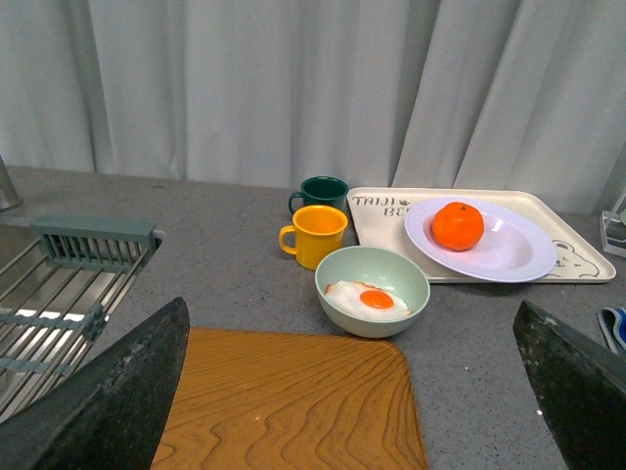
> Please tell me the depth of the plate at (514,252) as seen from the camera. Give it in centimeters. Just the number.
62.0
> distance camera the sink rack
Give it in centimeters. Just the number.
62.3
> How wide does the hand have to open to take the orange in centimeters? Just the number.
7.5
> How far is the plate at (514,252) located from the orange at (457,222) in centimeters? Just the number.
12.0
